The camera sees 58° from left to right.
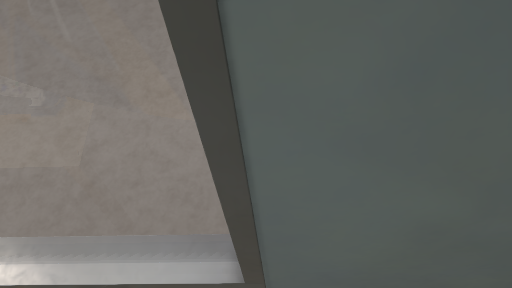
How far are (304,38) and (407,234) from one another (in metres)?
0.45

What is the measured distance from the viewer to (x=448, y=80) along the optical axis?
385mm

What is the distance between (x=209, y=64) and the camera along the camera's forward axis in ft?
1.20

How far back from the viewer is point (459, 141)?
0.47 metres

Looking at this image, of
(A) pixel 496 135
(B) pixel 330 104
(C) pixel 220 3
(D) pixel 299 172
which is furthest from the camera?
(D) pixel 299 172

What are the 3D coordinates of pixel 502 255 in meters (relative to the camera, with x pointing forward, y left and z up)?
(0.765, -0.409, -0.185)

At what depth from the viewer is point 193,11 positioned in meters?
0.32

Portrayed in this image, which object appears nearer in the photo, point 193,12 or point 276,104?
point 193,12

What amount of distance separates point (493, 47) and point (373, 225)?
360 mm

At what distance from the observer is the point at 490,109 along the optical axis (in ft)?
1.38

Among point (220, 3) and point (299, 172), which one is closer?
point (220, 3)

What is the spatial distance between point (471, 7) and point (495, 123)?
0.16 metres

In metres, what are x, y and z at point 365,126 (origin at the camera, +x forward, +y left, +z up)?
(0.444, -0.105, 0.017)

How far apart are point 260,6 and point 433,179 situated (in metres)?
0.33

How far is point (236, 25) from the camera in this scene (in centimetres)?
33.5

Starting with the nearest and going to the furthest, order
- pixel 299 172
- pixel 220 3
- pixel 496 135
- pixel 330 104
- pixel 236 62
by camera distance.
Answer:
pixel 220 3, pixel 236 62, pixel 330 104, pixel 496 135, pixel 299 172

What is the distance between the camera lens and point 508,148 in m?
0.48

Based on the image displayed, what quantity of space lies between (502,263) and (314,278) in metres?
0.33

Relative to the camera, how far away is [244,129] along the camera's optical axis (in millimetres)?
450

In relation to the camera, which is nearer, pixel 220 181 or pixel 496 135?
pixel 496 135

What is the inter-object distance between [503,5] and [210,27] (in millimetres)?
204

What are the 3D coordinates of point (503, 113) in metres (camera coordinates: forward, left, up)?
(0.425, -0.228, 0.028)

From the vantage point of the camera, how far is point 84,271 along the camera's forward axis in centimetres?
94.2
